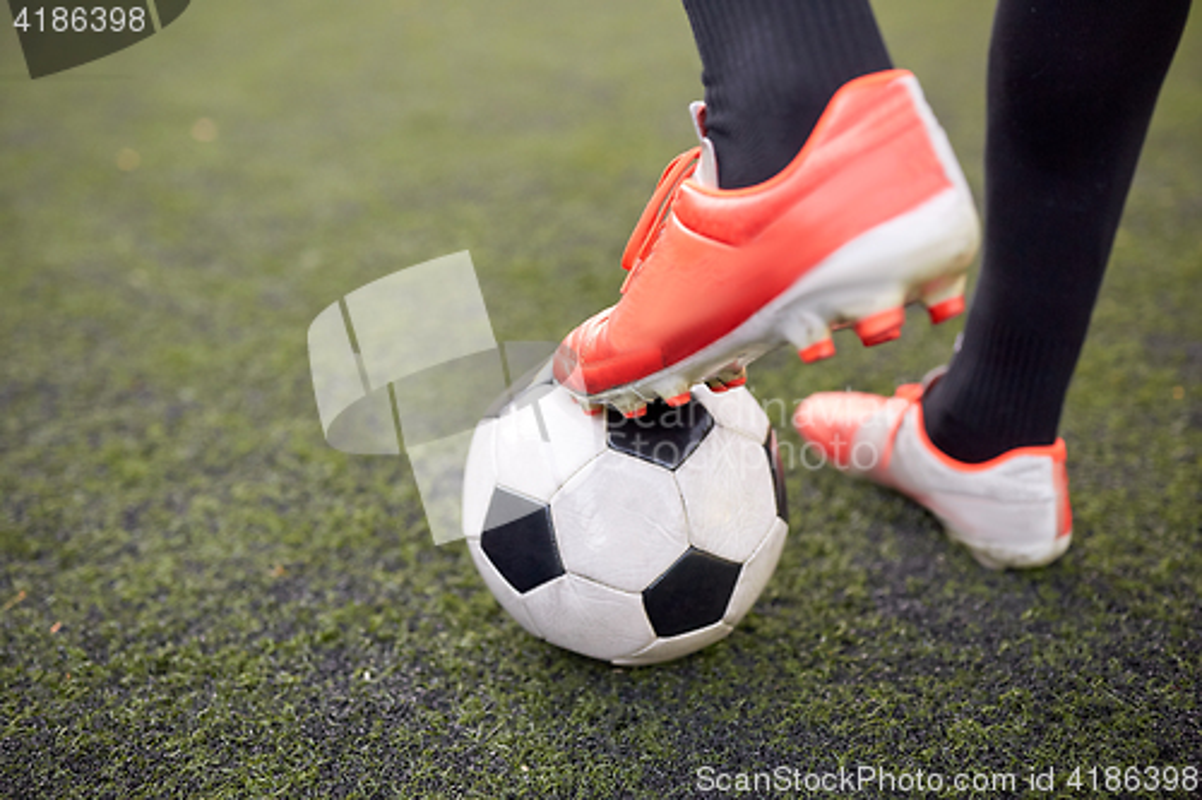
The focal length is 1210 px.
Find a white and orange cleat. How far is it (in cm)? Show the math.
Location: (782, 253)
Edges: (561, 378), (955, 162)
Size in the image = √((955 - 561)² + (378 - 162)²) = 449 px
Actual size ≈ 26.4 cm
Distance = focal length × actual size / size in the image = 1210 × 26.4 / 449 = 71.1 cm
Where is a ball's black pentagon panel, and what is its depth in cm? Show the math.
Location: (520, 541)
Edges: (498, 488), (539, 584)
Size in the image = √((539 - 498)² + (584 - 488)²) = 104 px
Actual size ≈ 7.5 cm
Distance = focal length × actual size / size in the image = 1210 × 7.5 / 104 = 87.3 cm
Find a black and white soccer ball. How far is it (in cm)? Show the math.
Location: (626, 520)
Edges: (465, 508), (784, 529)
Size in the image = √((784 - 465)² + (529 - 508)²) = 320 px
Actual size ≈ 23.0 cm
Distance = focal length × actual size / size in the image = 1210 × 23.0 / 320 = 87.0 cm
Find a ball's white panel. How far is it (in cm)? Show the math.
Location: (619, 522)
Edges: (573, 476), (669, 565)
Size in the image = √((669 - 573)² + (565 - 476)²) = 131 px
Actual size ≈ 9.2 cm
Distance = focal length × actual size / size in the image = 1210 × 9.2 / 131 = 85.0 cm
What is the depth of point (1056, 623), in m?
0.972
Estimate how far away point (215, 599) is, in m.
1.011
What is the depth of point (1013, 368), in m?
0.998
